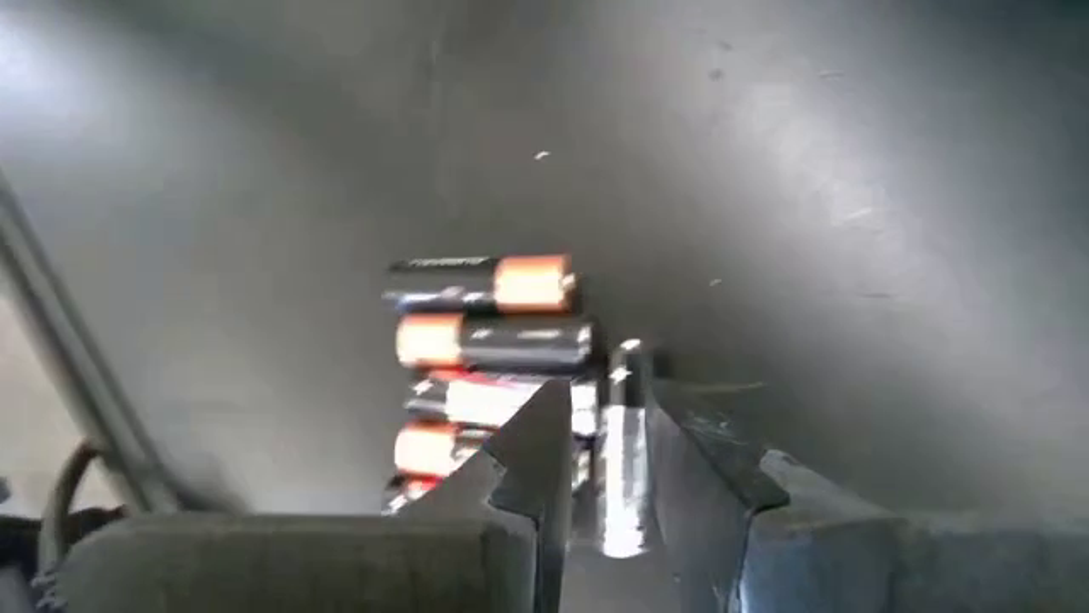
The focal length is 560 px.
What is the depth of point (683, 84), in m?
0.138
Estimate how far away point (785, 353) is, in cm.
13.1
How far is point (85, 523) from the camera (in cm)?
17.9
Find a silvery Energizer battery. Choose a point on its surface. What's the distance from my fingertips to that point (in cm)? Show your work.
Where the fingertips would meet: at (603, 407), depth ≈ 10.9 cm
Silvery Energizer battery: at (621, 441), depth ≈ 12.9 cm
Forward = object depth - fingertip depth = 12.9 - 10.9 = 2.0 cm
Right of the fingertips ≈ 0.6 cm
Down from the fingertips ≈ 1.2 cm
Distance = √(forward² + right² + down²) = √(2.0² + 0.6² + 1.2²) = 2.4 cm
